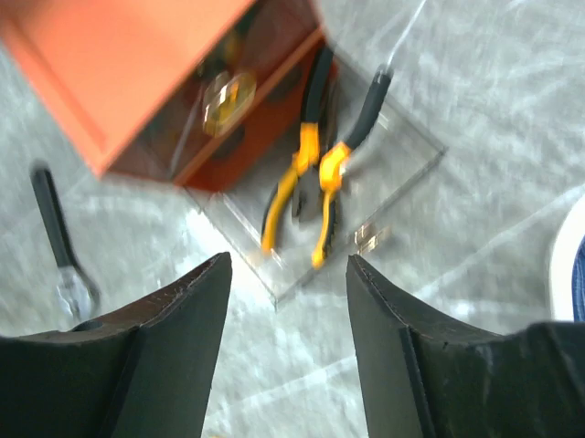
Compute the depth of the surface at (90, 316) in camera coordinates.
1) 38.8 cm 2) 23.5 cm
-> 1
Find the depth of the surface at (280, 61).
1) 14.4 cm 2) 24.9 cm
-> 2
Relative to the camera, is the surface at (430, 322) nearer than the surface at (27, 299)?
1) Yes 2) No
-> 1
